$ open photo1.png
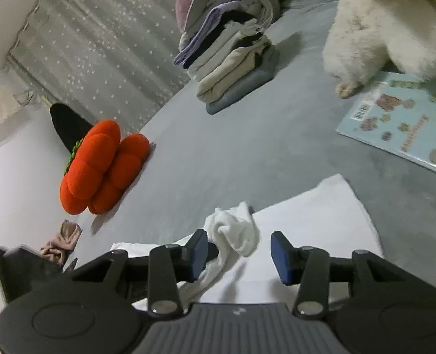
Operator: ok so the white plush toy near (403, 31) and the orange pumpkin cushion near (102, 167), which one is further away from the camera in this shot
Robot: orange pumpkin cushion
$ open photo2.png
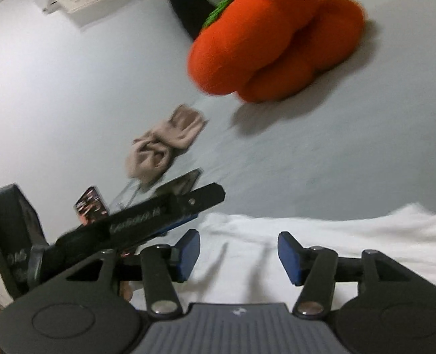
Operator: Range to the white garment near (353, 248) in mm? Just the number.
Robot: 177
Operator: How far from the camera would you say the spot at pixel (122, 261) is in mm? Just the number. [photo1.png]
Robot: 85
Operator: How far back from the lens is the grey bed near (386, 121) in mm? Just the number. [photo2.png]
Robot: 236
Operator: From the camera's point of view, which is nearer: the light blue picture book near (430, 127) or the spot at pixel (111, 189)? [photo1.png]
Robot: light blue picture book near (430, 127)
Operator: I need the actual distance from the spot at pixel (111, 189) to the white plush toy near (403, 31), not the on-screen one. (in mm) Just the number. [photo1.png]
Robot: 871
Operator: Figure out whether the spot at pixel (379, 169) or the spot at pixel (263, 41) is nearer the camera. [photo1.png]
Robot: spot at pixel (379, 169)
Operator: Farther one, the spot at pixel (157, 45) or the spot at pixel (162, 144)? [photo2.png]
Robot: spot at pixel (157, 45)
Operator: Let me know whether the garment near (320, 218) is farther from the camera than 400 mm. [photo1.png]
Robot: no
